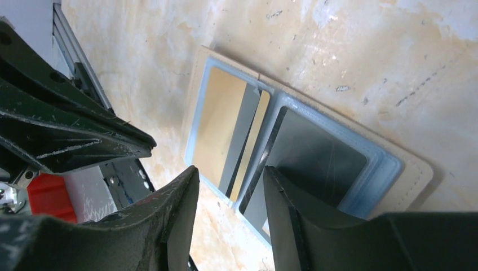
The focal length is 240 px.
> With the gripper not moving, is it right or left that the dark card at (315, 158) must go in the image to align with it?
left
> Please say whether the dark card at (315, 158) appears left or right of the gold card at (217, 127) in the photo.
right
